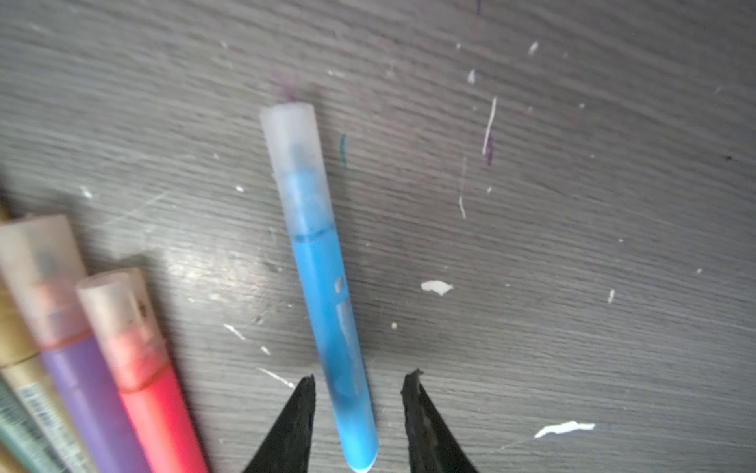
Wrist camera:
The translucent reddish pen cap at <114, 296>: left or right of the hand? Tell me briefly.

Looks like left.

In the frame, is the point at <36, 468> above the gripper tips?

No.

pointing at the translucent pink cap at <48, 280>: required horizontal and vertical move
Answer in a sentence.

That's 3.6 inches left and 1.7 inches up.

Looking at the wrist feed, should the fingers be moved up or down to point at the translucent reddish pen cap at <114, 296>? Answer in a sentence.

The gripper should go up.

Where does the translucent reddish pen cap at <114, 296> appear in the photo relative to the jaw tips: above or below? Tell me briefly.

In the photo, the translucent reddish pen cap at <114, 296> is above the jaw tips.

